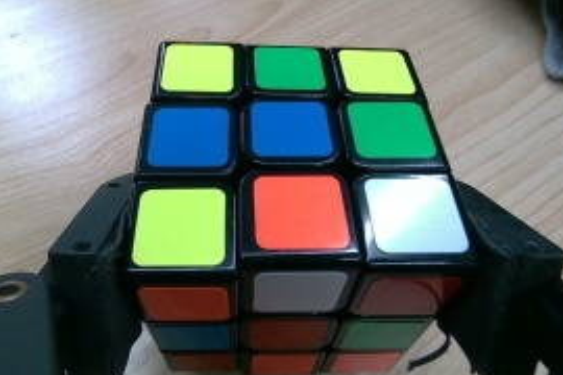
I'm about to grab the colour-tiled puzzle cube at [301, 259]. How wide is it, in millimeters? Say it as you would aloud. fifty-three millimetres
